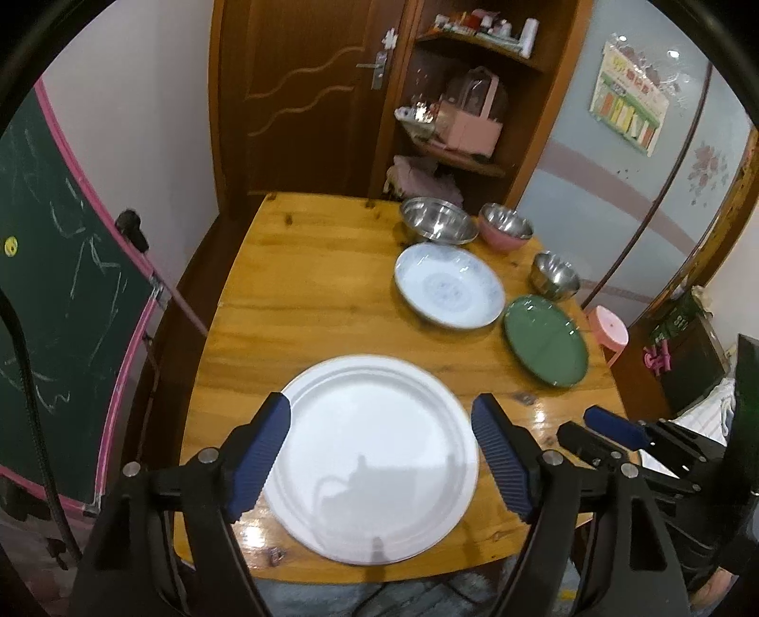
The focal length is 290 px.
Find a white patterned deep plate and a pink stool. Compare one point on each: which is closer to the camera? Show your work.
White patterned deep plate: pixel (448, 284), depth ≈ 46.2 cm
Pink stool: pixel (609, 329), depth ≈ 108.8 cm
Compare the depths: 46.2 < 108.8
Answer: white patterned deep plate
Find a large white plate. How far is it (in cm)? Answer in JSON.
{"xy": [374, 455], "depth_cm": 28.1}
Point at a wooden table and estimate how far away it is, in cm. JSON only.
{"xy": [309, 303], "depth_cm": 39.9}
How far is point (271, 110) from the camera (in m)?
1.057
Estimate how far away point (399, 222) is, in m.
0.565
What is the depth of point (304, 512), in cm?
22.9
